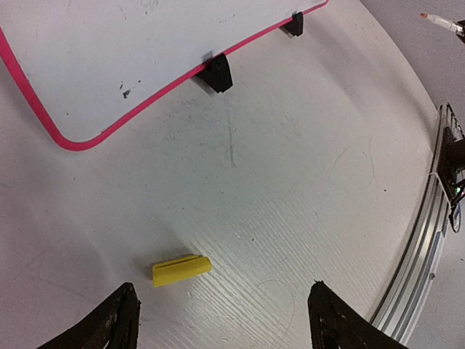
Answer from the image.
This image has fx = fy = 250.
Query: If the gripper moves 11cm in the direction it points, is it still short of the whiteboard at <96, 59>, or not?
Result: No
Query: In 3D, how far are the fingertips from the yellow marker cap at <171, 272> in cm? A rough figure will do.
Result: About 7cm
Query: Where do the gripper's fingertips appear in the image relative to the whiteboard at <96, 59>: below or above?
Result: Below
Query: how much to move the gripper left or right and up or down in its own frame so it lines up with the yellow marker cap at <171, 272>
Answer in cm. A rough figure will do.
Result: 4cm to the left; 4cm down
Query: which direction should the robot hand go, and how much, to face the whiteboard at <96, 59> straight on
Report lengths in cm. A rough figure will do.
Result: 7cm to the left; 9cm up
